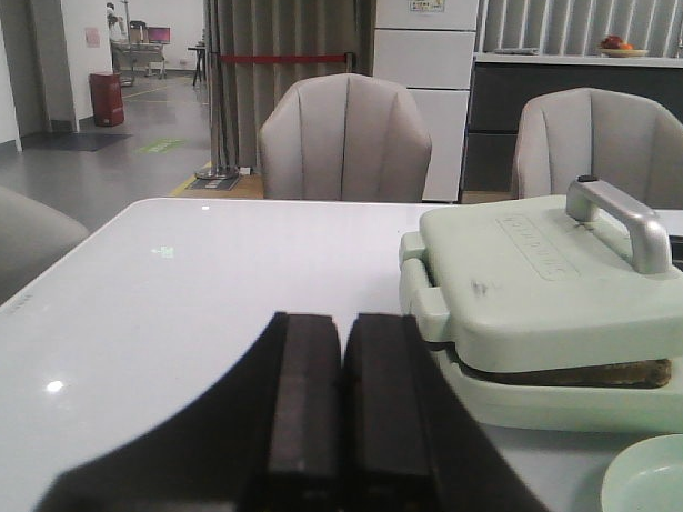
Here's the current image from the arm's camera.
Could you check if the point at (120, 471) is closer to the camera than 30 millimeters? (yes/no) no
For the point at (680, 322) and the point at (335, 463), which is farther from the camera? the point at (680, 322)
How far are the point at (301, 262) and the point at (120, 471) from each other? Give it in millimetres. roughly 627 millimeters
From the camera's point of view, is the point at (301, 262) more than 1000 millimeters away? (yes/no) no
